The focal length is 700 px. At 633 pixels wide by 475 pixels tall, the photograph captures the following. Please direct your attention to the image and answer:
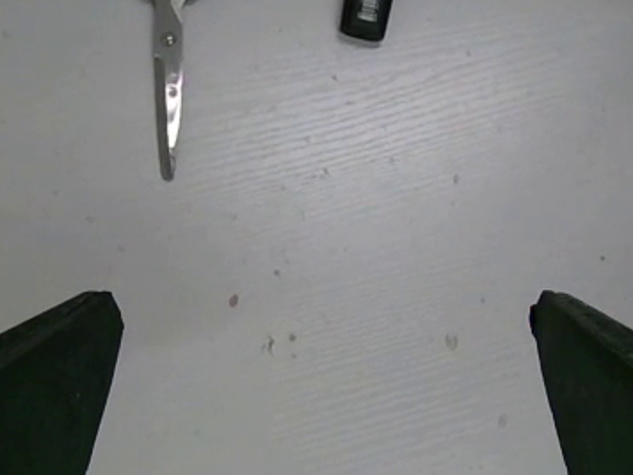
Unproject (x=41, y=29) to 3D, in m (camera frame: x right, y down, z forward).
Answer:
(-0.136, -0.103, 0.350)

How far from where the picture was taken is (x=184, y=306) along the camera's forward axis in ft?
1.088

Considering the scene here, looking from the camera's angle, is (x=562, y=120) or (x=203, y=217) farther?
(x=562, y=120)

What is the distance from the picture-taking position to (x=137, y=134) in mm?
345

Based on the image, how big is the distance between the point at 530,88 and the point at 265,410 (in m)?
0.219

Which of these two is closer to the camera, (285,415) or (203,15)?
(285,415)

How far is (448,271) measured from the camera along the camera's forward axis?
1.142 ft

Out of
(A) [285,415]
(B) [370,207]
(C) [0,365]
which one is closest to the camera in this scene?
(C) [0,365]

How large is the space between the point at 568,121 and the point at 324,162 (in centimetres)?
13.6

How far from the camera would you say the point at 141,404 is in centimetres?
32.1

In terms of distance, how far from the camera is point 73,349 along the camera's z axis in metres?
0.130

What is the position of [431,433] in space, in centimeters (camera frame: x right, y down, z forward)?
(5.5, 9.4, 33.2)

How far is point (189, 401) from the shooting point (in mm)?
324

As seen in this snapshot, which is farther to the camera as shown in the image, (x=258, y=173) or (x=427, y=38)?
(x=427, y=38)

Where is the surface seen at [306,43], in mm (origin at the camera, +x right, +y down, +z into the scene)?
(-5, -101, 363)

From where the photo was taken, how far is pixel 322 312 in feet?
1.108

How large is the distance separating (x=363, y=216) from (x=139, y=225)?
109 millimetres

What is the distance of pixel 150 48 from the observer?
354mm

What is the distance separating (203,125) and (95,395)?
0.744ft

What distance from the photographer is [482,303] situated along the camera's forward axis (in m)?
0.347

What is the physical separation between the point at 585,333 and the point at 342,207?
0.773 ft

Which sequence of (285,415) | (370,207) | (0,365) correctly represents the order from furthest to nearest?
(370,207) > (285,415) > (0,365)

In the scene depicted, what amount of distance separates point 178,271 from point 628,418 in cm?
26.0
